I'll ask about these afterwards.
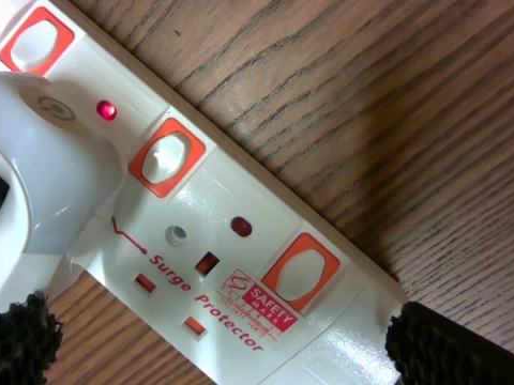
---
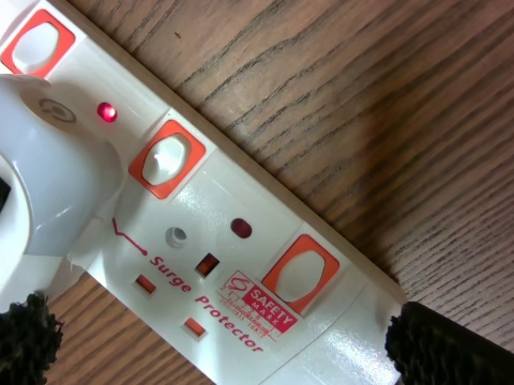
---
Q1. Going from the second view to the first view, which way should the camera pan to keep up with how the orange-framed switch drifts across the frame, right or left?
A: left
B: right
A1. A

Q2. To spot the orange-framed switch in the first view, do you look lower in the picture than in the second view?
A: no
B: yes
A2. A

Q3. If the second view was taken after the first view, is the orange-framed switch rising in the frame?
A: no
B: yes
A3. A

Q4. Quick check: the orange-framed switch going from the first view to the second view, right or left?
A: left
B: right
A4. B

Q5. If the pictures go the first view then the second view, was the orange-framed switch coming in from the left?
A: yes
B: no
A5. A

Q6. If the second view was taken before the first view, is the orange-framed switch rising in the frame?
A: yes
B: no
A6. A

